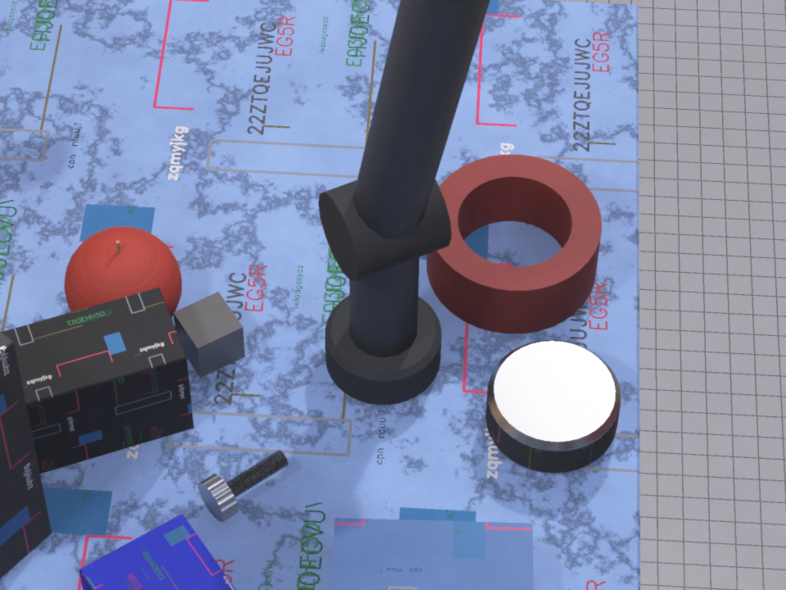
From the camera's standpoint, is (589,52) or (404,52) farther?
(589,52)

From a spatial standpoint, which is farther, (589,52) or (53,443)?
(589,52)

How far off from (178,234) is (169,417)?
0.165 metres

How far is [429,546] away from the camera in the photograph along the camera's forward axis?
1.460 m

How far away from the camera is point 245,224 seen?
1647mm

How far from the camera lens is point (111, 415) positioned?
1.502 m

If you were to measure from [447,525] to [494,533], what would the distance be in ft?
0.097

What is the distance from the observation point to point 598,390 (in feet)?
5.005

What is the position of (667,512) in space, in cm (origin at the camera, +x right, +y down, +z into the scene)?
(26.3, 20.8, 230.2)

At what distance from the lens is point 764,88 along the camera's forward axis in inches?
103.39

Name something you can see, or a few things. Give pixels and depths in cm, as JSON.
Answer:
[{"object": "bolt", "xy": [227, 492], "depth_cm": 148.7}, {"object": "block", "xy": [210, 334], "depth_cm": 155.0}]

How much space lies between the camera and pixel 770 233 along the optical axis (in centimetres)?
250.6

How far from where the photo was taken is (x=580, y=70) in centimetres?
173.5

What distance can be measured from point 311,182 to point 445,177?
94mm

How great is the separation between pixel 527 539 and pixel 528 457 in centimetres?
7.0

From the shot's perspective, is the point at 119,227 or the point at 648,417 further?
the point at 648,417

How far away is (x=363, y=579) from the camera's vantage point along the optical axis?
1.446m

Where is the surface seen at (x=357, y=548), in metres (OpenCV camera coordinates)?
(-0.022, 0.154, 1.459)
